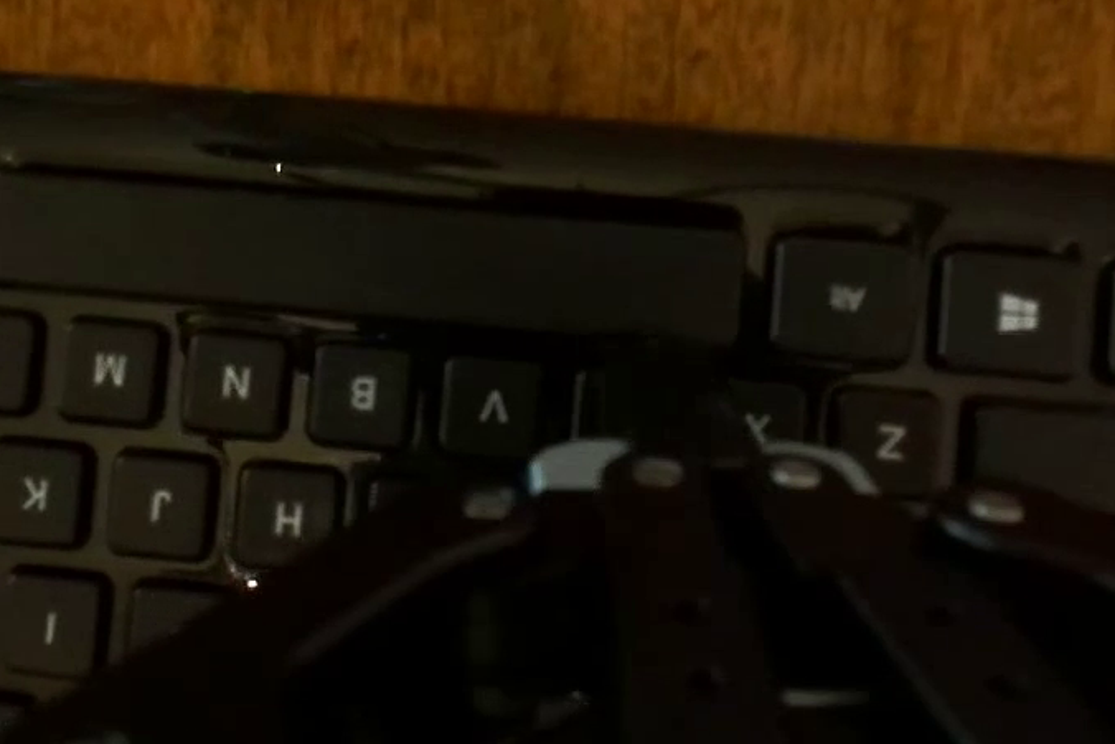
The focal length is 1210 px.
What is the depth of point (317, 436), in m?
0.176
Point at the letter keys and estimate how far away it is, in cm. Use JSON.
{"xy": [33, 494], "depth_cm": 17.9}
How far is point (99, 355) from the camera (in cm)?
17.9
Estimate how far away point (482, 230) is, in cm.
17.6
